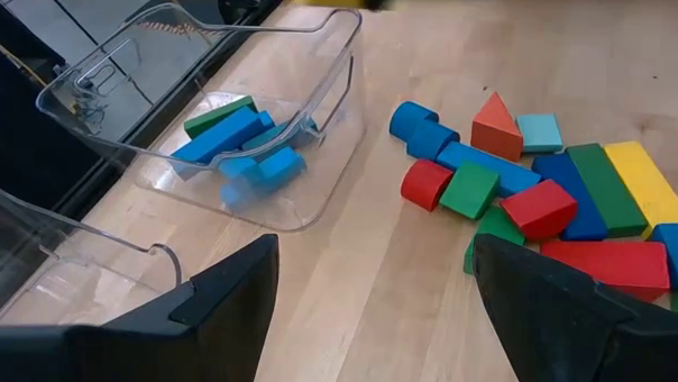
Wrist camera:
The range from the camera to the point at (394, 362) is 8.6 in.
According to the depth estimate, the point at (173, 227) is 12.7 in from the camera.
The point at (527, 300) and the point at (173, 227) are 12.1 in apart.
